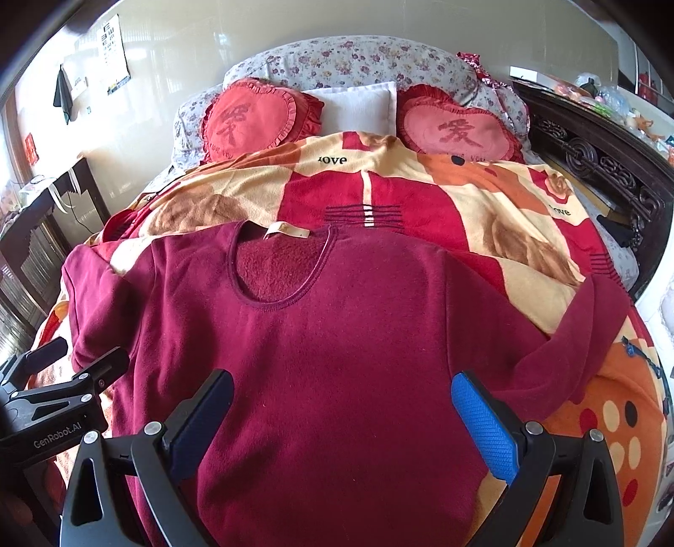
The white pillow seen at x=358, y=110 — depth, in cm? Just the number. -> 58.0
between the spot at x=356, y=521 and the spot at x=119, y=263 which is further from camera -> spot at x=119, y=263
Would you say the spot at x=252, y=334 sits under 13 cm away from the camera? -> No
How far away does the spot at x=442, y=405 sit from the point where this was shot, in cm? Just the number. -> 16.2
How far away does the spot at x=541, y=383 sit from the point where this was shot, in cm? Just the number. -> 14.7
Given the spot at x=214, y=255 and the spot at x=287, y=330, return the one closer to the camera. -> spot at x=287, y=330
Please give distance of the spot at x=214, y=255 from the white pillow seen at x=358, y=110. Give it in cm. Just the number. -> 61.4
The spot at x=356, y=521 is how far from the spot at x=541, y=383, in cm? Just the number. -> 16.8
